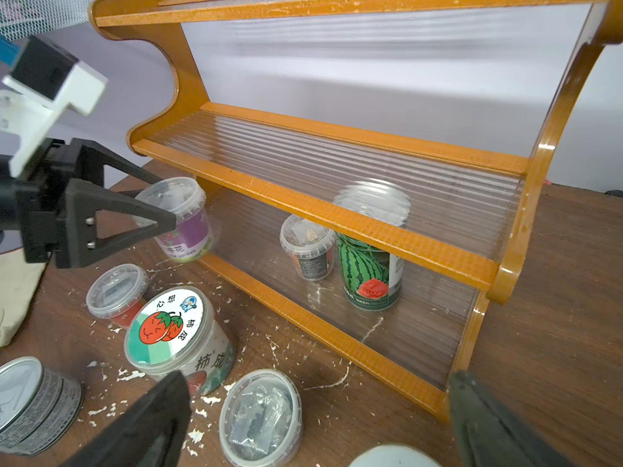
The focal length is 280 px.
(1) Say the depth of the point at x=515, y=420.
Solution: 7.0 cm
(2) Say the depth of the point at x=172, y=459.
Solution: 8.8 cm
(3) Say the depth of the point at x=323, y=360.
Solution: 31.5 cm
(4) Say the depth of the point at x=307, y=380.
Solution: 30.5 cm
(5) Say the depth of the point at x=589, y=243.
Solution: 35.8 cm
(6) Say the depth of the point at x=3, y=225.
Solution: 19.9 cm
